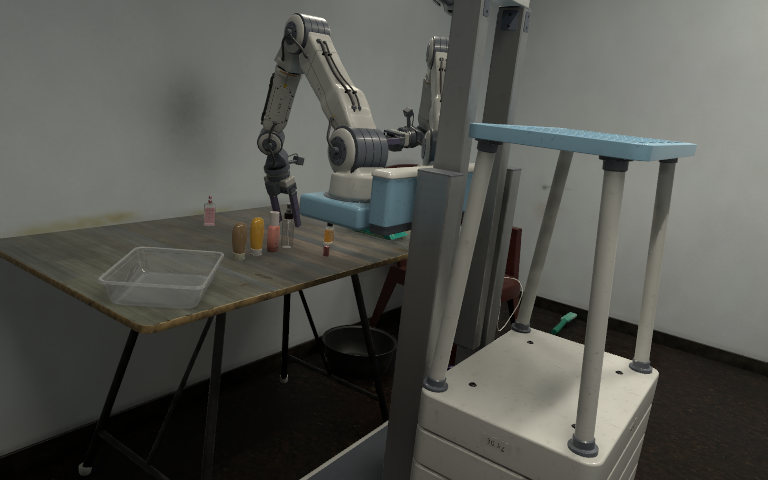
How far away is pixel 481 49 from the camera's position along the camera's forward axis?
1138 millimetres

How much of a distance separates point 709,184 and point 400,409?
2449 mm

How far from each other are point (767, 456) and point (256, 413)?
194.3cm

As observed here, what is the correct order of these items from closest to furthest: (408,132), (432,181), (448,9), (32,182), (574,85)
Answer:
(432,181), (448,9), (32,182), (408,132), (574,85)

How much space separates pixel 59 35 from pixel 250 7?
2.140 feet

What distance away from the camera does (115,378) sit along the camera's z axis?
5.416 ft

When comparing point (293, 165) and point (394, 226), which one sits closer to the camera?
point (394, 226)

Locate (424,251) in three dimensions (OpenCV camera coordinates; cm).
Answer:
(8.3, 2.4, 118.6)

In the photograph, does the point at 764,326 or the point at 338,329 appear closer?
the point at 338,329

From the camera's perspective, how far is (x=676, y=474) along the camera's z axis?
79.45 inches

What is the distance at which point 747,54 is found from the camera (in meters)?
2.800

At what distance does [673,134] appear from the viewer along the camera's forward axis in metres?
3.035

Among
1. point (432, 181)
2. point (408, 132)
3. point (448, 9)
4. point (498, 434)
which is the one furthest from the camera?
point (408, 132)

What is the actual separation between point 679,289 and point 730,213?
0.474 meters

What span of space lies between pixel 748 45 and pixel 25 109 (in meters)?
3.058

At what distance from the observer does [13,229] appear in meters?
1.535

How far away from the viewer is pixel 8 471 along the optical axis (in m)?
1.660

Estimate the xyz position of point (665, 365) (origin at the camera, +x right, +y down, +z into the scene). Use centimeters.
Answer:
(143.5, 64.0, 293.1)

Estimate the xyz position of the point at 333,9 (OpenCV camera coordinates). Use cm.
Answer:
(-19.9, -91.0, 227.0)

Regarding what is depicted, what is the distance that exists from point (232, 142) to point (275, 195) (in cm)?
58.5

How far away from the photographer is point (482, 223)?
138.5 centimetres

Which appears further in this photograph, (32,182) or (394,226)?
(32,182)

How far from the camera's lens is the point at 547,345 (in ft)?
4.694
